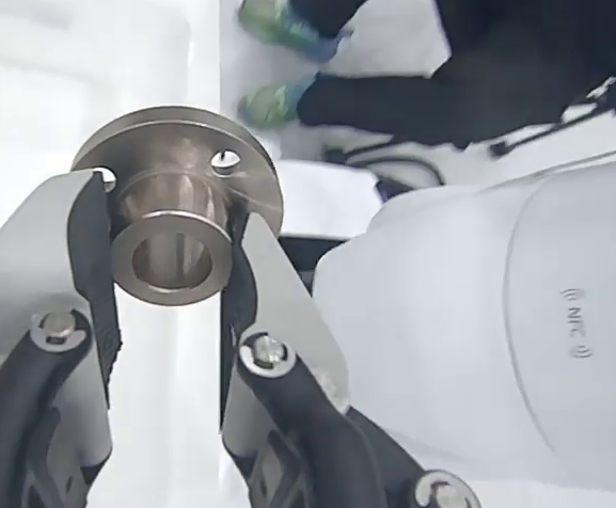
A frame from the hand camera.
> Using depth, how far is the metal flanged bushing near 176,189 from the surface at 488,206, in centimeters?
~32.1 cm
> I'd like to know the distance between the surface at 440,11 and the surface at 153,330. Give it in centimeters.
~101.5 cm
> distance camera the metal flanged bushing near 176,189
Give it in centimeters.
~12.2 cm
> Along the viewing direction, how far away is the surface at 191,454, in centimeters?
~36.9 cm
